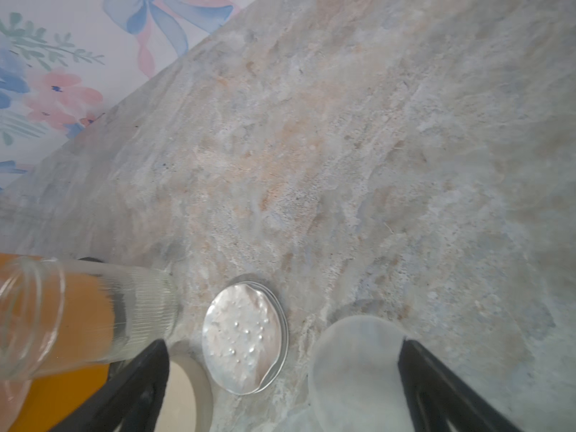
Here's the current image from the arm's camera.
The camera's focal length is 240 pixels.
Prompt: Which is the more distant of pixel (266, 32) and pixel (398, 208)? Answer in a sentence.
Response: Measured from the camera, the farther of pixel (266, 32) and pixel (398, 208) is pixel (266, 32).

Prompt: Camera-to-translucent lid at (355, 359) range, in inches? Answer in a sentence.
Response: Relative to the camera, the translucent lid at (355, 359) sits at a depth of 7.0 inches.

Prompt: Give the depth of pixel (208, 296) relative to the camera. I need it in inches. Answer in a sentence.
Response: The distance between the camera and pixel (208, 296) comes out to 9.8 inches.

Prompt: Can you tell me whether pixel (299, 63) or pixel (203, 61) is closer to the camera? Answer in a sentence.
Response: In the depth comparison of pixel (299, 63) and pixel (203, 61), the closer one is pixel (299, 63).

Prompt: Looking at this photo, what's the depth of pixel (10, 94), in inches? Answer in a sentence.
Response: The camera is separated from pixel (10, 94) by 16.4 inches.

